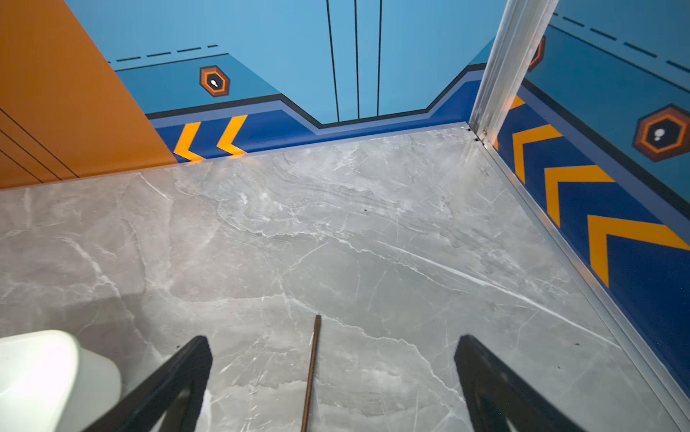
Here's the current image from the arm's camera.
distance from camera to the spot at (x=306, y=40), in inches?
13.7 inches or so.
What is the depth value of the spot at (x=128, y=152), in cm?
Approximately 44.6 centimetres.
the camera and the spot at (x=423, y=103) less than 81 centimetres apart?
Yep.
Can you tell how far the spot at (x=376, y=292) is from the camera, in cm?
It's roughly 26.1 centimetres from the lens.
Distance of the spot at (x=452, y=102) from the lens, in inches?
Close to 16.9 inches.
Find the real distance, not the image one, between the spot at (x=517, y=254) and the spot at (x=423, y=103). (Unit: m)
My estimate is 0.276 metres.
